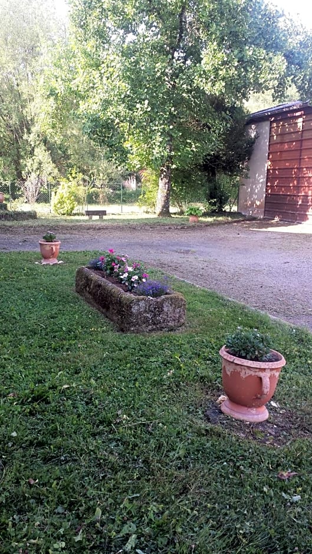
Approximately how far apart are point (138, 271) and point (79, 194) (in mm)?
15284

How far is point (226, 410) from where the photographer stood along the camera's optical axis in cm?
283

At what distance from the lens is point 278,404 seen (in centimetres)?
299

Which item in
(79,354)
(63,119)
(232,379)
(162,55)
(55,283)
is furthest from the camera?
(63,119)

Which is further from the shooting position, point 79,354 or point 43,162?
point 43,162

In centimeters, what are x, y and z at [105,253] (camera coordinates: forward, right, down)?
(847, -102, -49)

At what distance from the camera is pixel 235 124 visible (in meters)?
17.8

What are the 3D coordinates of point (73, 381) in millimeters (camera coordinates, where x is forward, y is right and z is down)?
(3068, -608, 767)

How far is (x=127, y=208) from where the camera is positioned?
72.6ft

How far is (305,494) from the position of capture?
206 cm

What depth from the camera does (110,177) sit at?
75.6ft

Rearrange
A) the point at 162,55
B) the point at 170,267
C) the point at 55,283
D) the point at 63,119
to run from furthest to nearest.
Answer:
the point at 63,119 > the point at 162,55 > the point at 170,267 > the point at 55,283

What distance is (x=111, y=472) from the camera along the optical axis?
2.13 metres

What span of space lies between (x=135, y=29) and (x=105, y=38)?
1079 mm

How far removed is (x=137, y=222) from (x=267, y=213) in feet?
21.9

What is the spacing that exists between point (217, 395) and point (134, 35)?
47.8ft

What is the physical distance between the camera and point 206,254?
9422mm

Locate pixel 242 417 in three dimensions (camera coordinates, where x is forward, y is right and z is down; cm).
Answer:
(274, 57, 93)

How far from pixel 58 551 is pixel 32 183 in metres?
17.8

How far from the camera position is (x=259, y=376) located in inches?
104

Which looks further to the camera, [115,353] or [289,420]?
[115,353]

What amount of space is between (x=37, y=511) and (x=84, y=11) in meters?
16.4

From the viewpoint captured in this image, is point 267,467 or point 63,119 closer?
point 267,467
